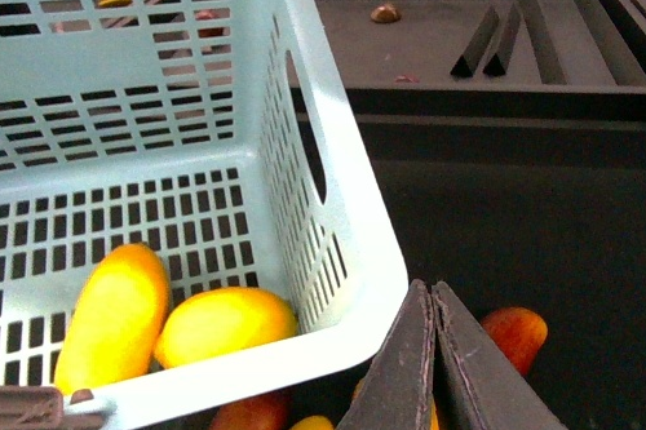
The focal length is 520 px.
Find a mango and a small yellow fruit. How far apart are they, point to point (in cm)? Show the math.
Mango: pixel (120, 310), depth ≈ 32.0 cm
Small yellow fruit: pixel (224, 320), depth ≈ 31.9 cm
Gap in the image plane ≈ 6.6 cm
Depth gap = 32.0 − 31.9 = 0.1 cm
Total distance = √(gap in the image plane² + depth gap²) = √(6.6² + 0.1²) = 6.6 cm
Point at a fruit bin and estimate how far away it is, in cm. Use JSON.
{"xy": [135, 120], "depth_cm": 40.7}
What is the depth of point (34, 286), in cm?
38.4
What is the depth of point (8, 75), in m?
0.344
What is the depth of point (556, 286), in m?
0.603
